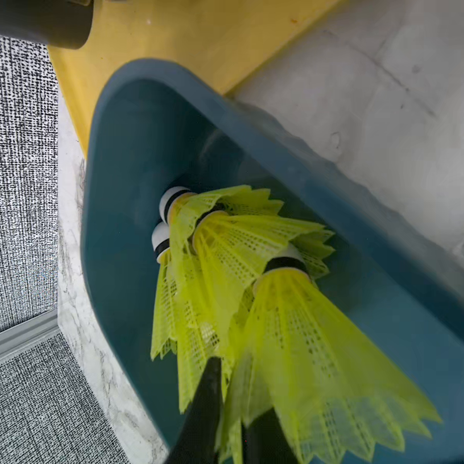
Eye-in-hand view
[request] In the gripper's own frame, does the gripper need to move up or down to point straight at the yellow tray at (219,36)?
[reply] You'd move up.
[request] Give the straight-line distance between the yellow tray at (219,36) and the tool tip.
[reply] Close to 14.5 cm.
